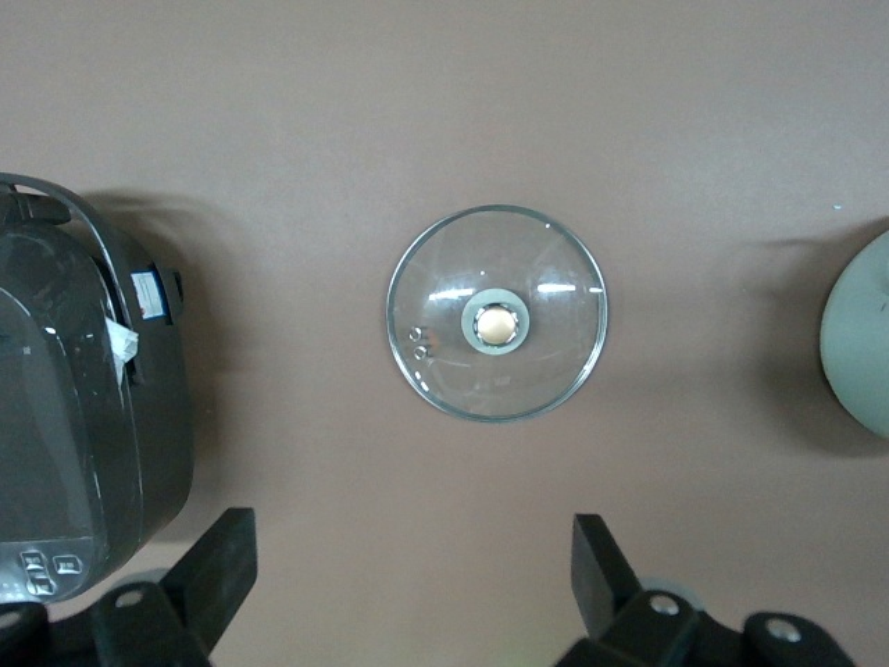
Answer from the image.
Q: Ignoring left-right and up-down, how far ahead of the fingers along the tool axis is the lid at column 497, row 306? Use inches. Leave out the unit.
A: 15.1
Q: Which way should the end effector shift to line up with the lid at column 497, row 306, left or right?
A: right
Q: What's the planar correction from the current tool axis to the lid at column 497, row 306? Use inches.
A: right: 2.3 and up: 2.4
